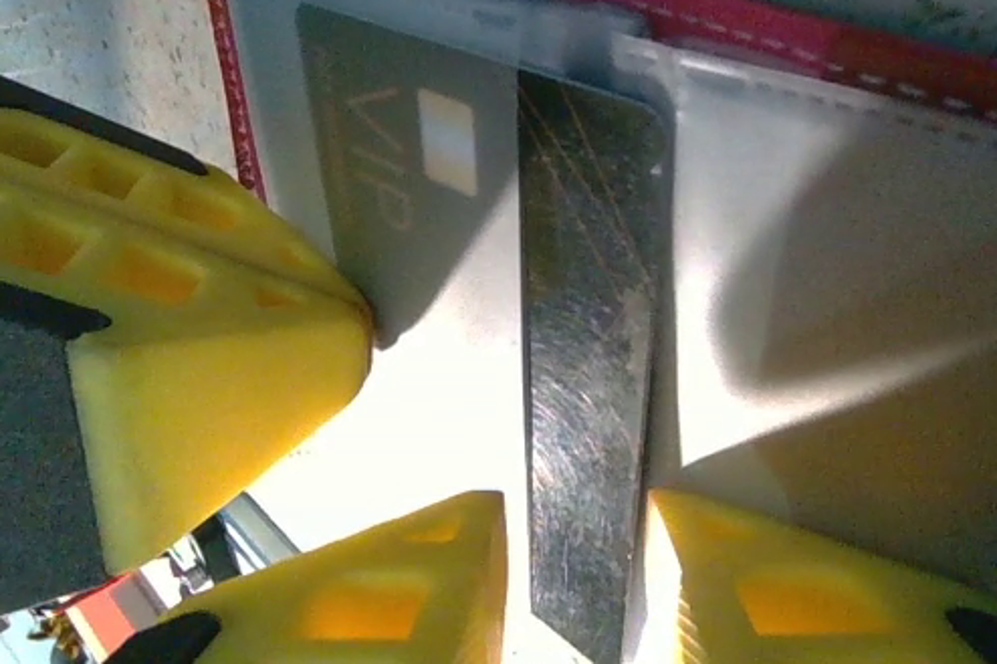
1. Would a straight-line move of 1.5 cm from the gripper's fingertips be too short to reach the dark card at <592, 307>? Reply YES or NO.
YES
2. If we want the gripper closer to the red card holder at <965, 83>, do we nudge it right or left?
Right
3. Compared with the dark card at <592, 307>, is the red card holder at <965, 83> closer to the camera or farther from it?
Closer
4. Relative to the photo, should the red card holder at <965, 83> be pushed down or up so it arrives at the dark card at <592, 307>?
Down
